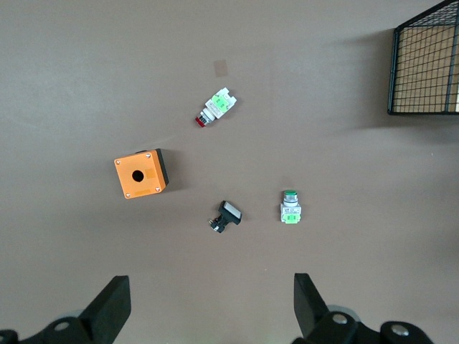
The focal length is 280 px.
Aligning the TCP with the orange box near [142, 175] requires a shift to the left.
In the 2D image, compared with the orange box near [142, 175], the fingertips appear lower.
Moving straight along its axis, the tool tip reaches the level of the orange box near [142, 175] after 14.1 inches.
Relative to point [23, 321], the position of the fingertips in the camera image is higher.
